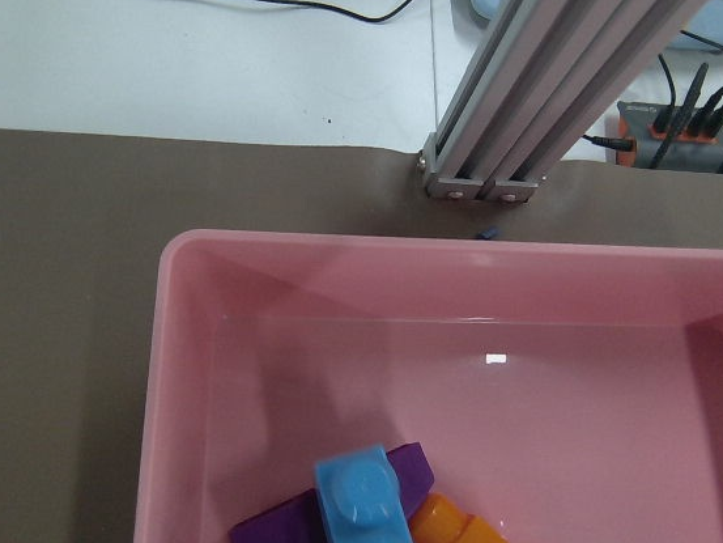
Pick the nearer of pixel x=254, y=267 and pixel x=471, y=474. The nearer to the camera, of pixel x=254, y=267 and pixel x=471, y=474, is pixel x=254, y=267.
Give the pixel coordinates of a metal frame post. x=561, y=77
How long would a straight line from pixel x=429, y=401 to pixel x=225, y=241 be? A string stretched from pixel x=429, y=401 to pixel x=225, y=241 would measure 0.151 metres.
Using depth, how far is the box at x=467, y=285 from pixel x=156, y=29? A string stretched from the box at x=467, y=285 to pixel x=156, y=29 would measure 0.369 metres.
